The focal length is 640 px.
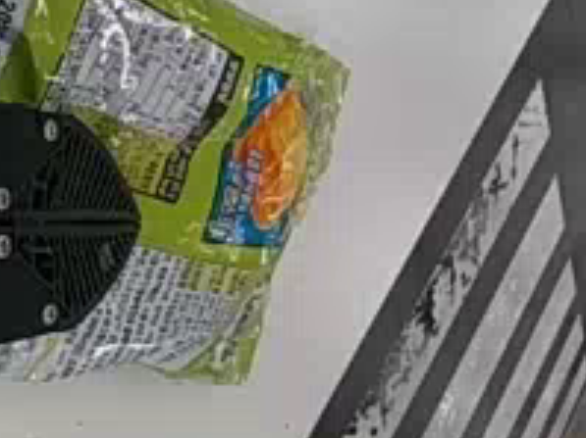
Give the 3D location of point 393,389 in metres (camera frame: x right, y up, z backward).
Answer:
(0.384, -0.650, -2.416)

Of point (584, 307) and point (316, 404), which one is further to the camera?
point (584, 307)

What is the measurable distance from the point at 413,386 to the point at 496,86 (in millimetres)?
2224

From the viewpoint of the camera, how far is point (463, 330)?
281.7cm

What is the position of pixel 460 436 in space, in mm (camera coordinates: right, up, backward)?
(871, -1128, -3259)

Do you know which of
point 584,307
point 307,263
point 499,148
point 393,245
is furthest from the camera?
point 584,307

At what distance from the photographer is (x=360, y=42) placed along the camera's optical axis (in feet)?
1.173

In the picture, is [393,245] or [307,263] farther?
[393,245]

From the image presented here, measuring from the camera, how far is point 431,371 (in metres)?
2.668

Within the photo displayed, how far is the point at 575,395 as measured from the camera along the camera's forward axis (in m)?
5.527

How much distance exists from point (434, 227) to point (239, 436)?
196.7 cm

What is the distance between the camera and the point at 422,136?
444mm

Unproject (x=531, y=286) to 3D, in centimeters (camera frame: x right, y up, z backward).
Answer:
(131.2, -37.2, -344.0)

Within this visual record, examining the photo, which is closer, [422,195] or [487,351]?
[422,195]

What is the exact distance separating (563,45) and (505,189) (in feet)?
2.260

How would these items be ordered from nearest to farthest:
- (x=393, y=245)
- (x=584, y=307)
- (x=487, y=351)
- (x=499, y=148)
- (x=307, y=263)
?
(x=307, y=263)
(x=393, y=245)
(x=499, y=148)
(x=487, y=351)
(x=584, y=307)

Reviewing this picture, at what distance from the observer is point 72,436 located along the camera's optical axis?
11.08 inches

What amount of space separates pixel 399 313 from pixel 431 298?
240 millimetres

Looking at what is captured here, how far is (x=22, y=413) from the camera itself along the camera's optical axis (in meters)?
0.259

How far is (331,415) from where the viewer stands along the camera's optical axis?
2.099 m

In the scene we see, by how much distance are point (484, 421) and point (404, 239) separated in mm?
3391

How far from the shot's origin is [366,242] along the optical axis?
1.389 feet

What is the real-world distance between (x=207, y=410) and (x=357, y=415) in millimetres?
2021
